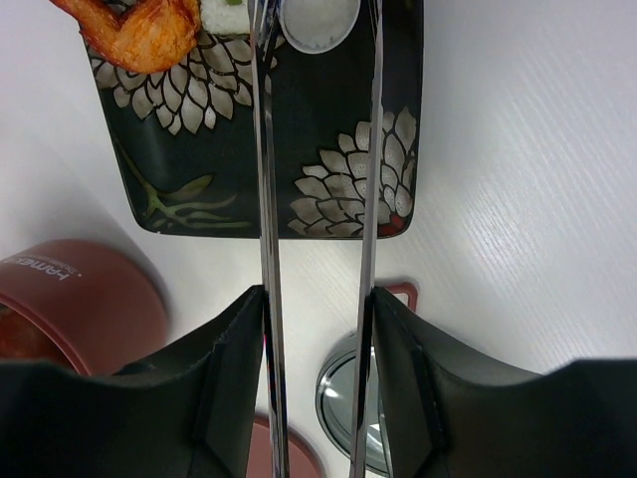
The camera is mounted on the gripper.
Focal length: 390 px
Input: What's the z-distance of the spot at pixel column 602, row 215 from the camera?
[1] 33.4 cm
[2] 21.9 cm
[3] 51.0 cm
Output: [2] 21.9 cm
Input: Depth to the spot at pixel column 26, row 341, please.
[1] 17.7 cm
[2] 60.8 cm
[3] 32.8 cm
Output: [3] 32.8 cm
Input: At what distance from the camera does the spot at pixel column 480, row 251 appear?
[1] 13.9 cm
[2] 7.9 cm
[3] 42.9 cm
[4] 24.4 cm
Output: [4] 24.4 cm
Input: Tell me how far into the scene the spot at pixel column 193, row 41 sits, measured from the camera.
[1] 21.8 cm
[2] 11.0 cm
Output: [1] 21.8 cm
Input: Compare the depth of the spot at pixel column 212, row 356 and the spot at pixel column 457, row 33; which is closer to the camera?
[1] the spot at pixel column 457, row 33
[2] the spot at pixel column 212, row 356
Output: [2] the spot at pixel column 212, row 356
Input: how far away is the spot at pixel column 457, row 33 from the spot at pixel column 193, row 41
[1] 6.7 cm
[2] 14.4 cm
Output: [2] 14.4 cm
